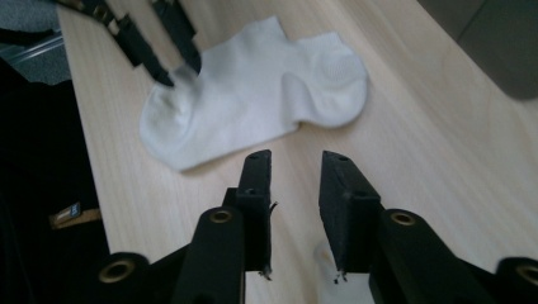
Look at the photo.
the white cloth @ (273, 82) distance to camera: 18.9 cm
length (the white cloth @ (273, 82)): 15.4 cm
